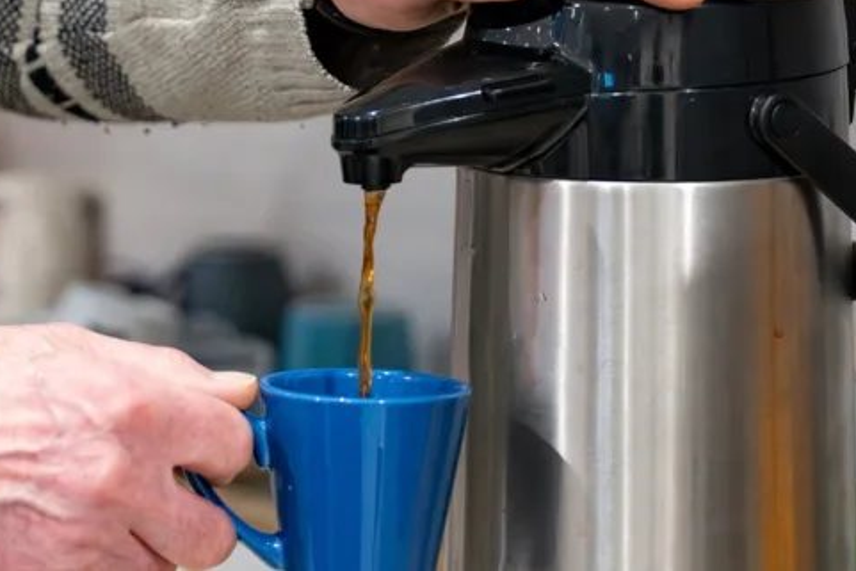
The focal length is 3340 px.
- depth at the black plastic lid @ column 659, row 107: 1.23 m.
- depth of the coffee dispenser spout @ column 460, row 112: 1.21 m.
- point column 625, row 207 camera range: 1.24 m.
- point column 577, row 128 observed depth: 1.24 m.
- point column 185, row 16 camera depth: 1.49 m.
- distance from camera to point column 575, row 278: 1.25 m.
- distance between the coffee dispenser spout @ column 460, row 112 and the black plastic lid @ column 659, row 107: 0.08 m.
